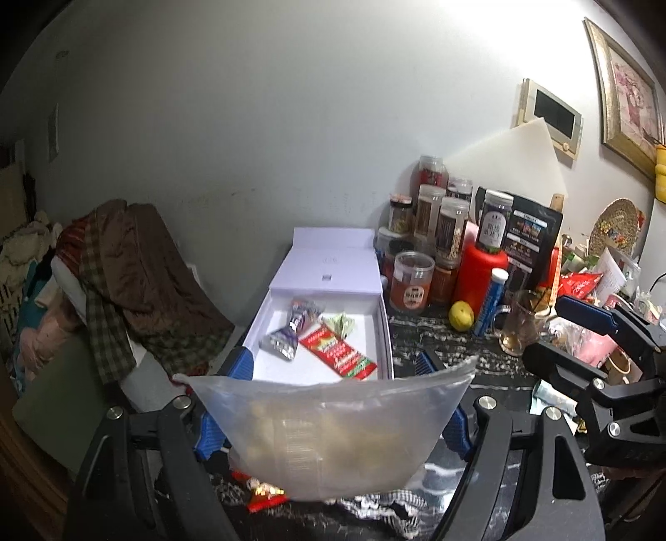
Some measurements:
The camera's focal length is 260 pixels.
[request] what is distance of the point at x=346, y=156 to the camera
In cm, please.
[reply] 60.4
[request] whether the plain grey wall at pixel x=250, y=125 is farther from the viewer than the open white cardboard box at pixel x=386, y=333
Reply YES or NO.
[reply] YES.
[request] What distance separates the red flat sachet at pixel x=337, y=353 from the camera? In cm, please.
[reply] 41.5
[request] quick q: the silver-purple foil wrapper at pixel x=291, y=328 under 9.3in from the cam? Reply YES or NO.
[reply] NO.
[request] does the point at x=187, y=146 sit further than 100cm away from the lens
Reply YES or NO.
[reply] NO.
